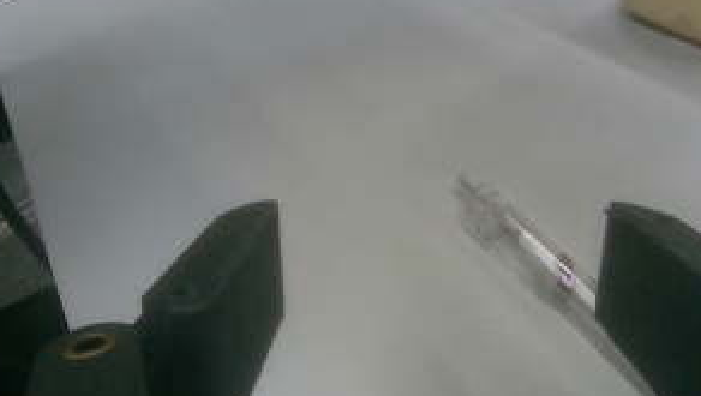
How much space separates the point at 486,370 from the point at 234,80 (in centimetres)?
21.1

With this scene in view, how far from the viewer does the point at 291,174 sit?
239 millimetres

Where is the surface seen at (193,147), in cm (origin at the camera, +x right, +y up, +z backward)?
(-7.7, 2.5, -26.6)

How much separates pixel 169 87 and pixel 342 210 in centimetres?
14.8

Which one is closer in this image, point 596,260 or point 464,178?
point 596,260

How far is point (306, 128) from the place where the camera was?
0.847ft

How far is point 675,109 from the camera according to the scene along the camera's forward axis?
21.7 centimetres

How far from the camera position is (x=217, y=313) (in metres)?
0.070

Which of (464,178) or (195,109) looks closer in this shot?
(464,178)

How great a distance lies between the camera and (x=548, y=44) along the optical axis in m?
0.264

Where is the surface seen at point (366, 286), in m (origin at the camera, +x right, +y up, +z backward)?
(0.006, -0.033, -0.192)

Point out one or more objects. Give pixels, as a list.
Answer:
- thin clear pen [522, 241]

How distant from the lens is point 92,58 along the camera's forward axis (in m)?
0.343

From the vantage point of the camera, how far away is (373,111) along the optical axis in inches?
10.09

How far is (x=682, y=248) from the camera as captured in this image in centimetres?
7.7

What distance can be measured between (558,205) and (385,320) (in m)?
0.081

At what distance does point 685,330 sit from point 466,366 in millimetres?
98

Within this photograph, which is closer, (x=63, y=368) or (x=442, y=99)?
(x=63, y=368)
